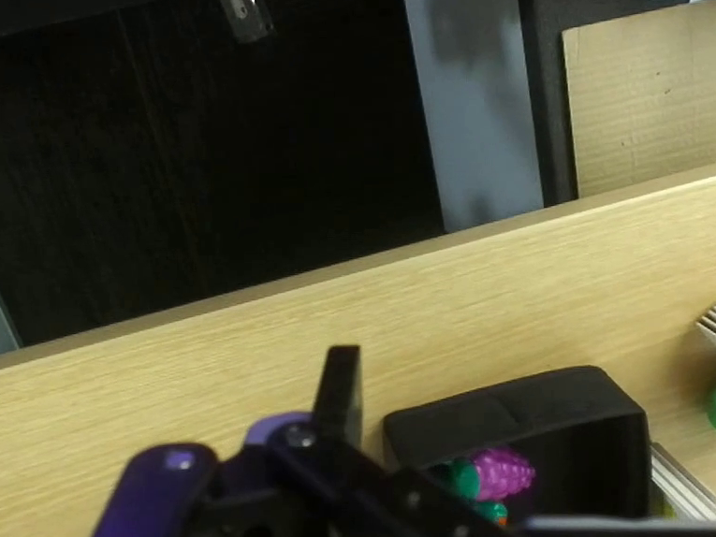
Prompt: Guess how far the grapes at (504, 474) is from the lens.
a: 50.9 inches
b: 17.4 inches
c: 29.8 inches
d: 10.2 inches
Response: b

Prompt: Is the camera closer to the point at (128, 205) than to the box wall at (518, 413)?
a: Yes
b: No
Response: b

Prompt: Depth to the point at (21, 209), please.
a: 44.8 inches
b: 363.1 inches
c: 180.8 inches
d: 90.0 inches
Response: a

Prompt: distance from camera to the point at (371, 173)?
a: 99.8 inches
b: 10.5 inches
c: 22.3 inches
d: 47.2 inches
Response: d

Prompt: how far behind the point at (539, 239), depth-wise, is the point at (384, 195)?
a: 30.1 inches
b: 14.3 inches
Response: a

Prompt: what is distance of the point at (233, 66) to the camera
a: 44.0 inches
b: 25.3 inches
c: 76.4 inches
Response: a

